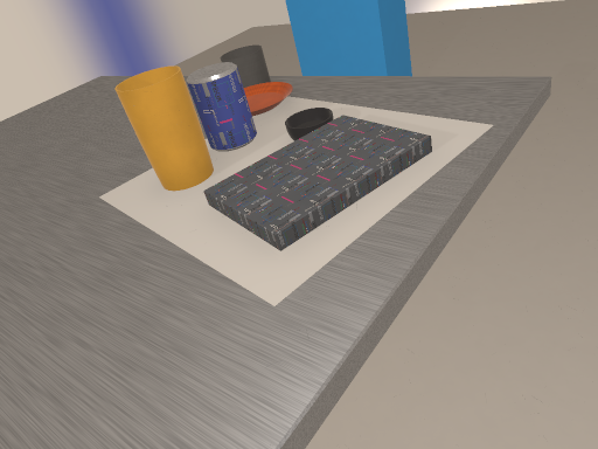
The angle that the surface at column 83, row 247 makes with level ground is 0°.
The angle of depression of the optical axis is 33°.
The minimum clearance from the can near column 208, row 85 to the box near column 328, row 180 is 4 in.
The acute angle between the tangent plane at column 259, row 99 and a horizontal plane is 1°.
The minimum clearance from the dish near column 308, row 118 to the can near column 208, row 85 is 2 in.
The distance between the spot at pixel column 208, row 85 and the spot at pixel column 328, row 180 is 10 in.
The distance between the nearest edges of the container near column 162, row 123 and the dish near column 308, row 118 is 4 in.
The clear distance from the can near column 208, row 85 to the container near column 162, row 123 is 1 in.
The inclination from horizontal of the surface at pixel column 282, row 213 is 0°.
